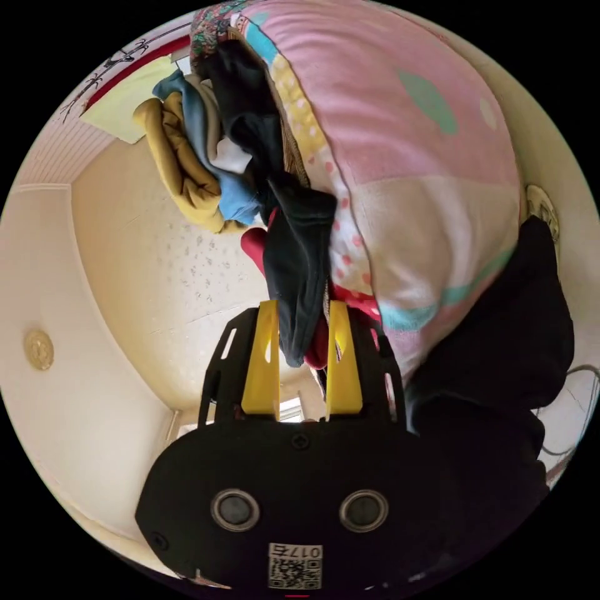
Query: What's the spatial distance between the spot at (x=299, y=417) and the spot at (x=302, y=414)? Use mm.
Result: approximately 65 mm
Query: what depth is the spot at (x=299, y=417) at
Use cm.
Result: approximately 242.0 cm
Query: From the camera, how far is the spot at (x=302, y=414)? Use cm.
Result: approximately 246.1 cm
